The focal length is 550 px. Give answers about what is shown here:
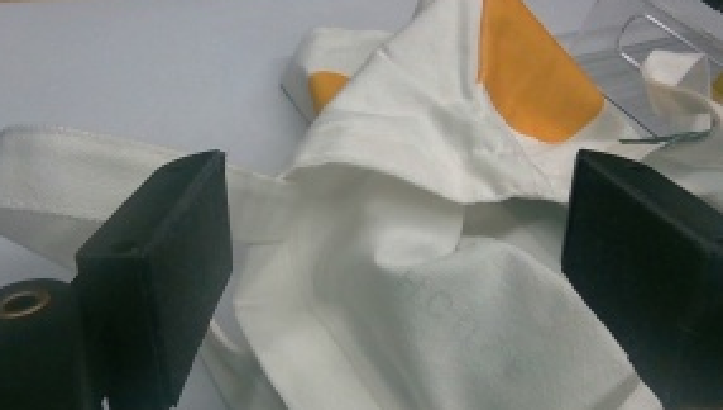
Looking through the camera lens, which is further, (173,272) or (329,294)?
(329,294)

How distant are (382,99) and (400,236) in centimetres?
6.5

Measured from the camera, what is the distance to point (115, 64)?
0.32 m

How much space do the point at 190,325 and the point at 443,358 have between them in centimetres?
11.3

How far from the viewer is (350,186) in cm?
22.0

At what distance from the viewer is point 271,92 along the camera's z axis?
34.0 centimetres

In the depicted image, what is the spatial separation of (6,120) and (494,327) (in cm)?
25.3

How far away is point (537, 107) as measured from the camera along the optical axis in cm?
29.3

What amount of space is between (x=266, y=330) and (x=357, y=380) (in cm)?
3.7

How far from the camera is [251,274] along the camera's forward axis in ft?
0.67

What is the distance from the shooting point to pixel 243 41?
372 mm

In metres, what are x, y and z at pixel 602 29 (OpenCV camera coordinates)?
(0.184, -0.134, 0.414)

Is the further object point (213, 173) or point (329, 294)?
point (329, 294)

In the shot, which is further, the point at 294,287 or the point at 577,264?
the point at 294,287

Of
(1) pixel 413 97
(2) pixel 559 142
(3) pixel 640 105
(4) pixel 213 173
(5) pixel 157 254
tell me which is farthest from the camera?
(3) pixel 640 105

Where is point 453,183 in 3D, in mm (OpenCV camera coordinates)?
(35, -8, 210)

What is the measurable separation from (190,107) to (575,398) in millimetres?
247

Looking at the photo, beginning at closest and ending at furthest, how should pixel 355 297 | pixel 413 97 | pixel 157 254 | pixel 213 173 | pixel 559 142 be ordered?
pixel 157 254, pixel 213 173, pixel 355 297, pixel 413 97, pixel 559 142

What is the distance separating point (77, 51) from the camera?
1.060ft

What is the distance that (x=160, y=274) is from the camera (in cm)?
7.5

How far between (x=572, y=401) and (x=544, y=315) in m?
0.03

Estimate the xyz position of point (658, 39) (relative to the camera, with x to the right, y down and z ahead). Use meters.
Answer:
(0.210, -0.117, 0.385)

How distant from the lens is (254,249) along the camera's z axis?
0.20 m
